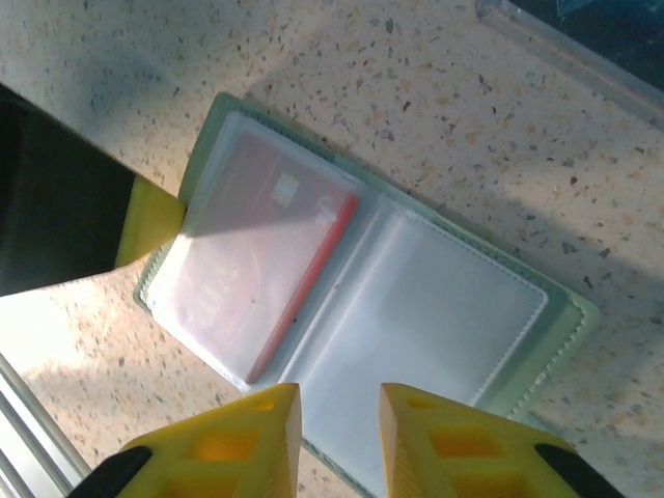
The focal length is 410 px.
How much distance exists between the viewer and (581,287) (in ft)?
0.41

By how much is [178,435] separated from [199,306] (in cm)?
10.5

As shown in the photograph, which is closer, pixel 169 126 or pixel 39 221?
pixel 39 221

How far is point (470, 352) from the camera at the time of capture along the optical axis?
0.13 metres

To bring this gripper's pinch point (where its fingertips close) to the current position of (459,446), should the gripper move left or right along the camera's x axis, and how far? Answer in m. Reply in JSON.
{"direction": "right", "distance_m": 0.021}

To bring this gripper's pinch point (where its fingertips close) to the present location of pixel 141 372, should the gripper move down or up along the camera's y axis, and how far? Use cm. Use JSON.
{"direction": "down", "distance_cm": 2.3}

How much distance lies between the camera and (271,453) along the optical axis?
0.202 feet

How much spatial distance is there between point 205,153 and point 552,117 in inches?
5.12

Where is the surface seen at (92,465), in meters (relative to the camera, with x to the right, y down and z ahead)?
(-0.127, 0.112, 0.212)

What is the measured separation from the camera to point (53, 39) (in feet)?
0.68

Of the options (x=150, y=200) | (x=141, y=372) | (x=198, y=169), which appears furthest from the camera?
(x=141, y=372)

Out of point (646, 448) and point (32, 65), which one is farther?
point (32, 65)

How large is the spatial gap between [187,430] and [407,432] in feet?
0.12

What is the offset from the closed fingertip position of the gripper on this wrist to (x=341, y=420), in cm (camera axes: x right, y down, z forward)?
(0.2, 2.8, 5.7)

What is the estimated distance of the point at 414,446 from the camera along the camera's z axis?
0.207ft

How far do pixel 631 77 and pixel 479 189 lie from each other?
0.169ft

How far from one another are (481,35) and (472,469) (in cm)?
13.1

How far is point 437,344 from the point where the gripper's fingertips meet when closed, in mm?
55

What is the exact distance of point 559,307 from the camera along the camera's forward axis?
0.13m

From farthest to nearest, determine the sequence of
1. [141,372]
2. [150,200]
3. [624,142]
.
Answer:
[141,372] → [150,200] → [624,142]

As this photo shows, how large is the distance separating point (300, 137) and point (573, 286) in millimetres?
109

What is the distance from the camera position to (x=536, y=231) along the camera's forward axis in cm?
13.0

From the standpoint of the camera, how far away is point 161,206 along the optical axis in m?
0.15

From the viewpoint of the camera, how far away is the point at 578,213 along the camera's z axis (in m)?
0.13

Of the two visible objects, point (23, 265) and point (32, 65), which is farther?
point (32, 65)

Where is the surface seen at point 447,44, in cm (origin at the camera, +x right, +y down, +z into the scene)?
(3.9, -7.1, 13.7)

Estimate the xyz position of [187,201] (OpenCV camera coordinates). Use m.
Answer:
(-0.062, -0.022, 0.172)
